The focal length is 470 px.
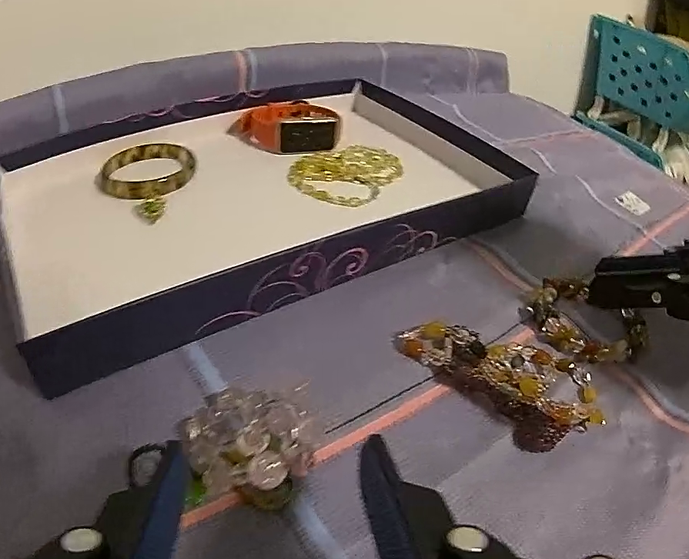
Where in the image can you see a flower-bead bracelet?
(570, 338)

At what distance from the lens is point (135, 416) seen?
0.493ft

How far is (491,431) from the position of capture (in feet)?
0.549

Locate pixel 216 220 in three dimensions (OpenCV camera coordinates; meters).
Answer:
(-0.068, -0.033, 0.247)

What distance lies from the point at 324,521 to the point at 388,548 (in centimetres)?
5.5

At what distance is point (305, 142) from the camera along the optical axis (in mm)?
315

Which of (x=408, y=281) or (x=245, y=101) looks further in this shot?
(x=245, y=101)

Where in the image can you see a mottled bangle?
(125, 188)

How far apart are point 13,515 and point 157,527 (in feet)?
0.268

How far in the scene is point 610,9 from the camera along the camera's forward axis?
76.2 centimetres

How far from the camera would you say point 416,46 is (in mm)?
520

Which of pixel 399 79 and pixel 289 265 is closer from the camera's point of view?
pixel 289 265

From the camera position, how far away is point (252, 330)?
191 millimetres

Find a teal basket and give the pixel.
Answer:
[647, 81]

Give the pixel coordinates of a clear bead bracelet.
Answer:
(250,442)

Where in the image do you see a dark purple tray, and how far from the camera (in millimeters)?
(269, 296), 193 millimeters

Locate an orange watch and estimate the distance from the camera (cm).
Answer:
(304, 134), 31.2 cm

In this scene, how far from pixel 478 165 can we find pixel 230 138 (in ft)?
0.585

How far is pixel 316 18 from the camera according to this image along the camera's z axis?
1.428ft

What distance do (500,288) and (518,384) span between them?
7.6cm

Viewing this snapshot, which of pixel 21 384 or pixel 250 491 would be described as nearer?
pixel 250 491

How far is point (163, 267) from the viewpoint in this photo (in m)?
0.213

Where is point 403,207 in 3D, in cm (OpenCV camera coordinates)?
(3.6, -4.4, 28.2)
